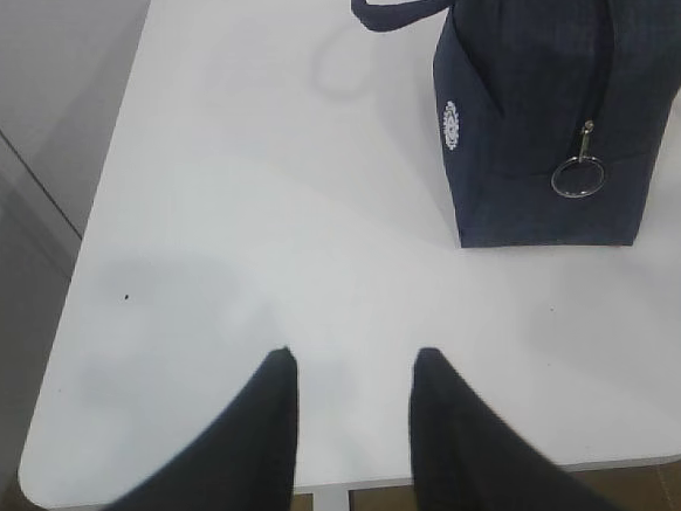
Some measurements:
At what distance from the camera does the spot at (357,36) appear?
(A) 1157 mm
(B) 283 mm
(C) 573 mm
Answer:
(C)
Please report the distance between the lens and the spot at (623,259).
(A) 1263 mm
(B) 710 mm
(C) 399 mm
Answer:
(C)
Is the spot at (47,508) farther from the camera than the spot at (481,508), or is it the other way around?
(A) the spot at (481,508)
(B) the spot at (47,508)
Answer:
(B)
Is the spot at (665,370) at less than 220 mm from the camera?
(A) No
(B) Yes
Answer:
(A)
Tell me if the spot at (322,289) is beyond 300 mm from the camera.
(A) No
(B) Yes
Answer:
(B)
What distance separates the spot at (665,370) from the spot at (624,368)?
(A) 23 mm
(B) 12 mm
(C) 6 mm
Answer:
(A)
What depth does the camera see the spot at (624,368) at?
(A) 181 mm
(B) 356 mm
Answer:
(B)
